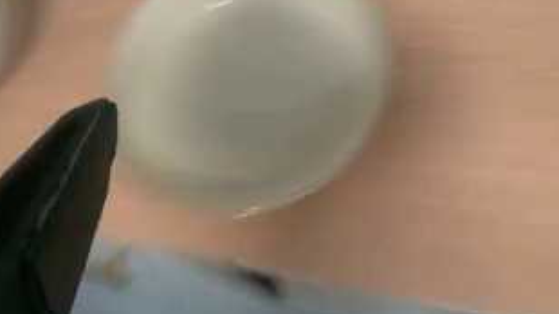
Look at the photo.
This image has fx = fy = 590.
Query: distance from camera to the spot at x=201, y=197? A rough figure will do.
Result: 256 millimetres
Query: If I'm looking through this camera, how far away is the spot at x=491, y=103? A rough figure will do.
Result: 253 millimetres
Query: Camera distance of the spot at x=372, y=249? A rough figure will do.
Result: 237 millimetres
